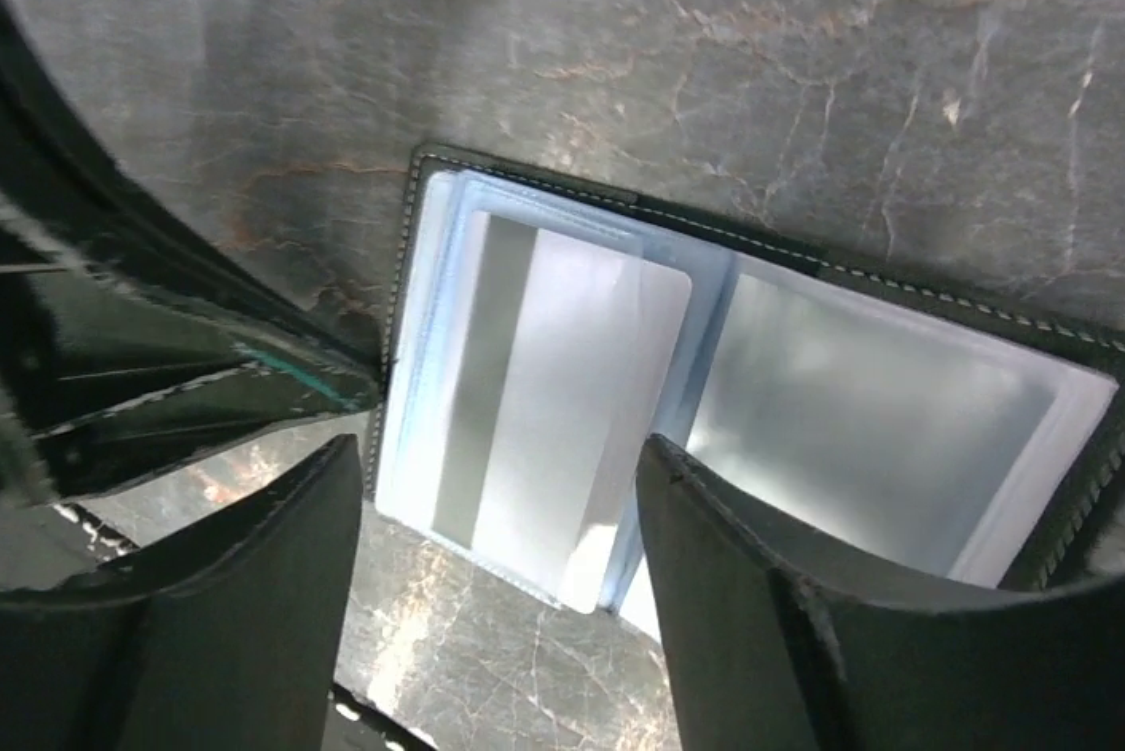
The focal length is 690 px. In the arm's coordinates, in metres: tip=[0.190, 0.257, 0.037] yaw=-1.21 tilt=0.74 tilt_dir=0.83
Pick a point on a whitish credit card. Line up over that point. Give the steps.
Whitish credit card: at (552, 401)
Spot straight below the gripper: (527, 425)
Offset right in the picture: about 0.007 m
Offset up in the picture: about 0.006 m
Picture right, in the arm's axes = (cos(yaw), sin(yaw)) = (cos(-1.21), sin(-1.21)) = (0.353, -0.936)
Picture up, in the arm's axes = (-sin(yaw), cos(yaw)) = (0.936, 0.353)
Move = offset right * picture right + offset up * picture up = 0.007 * (0.353, -0.936) + 0.006 * (0.936, 0.353) = (0.008, -0.004) m
New position = tip + move = (0.190, 0.257) + (0.008, -0.004) = (0.198, 0.253) m
Length of the move = sqrt(0.008^2 + (-0.004)^2) = 0.009 m
Lined up already (within 0.02 m)? 0.009 < 0.02, so yes
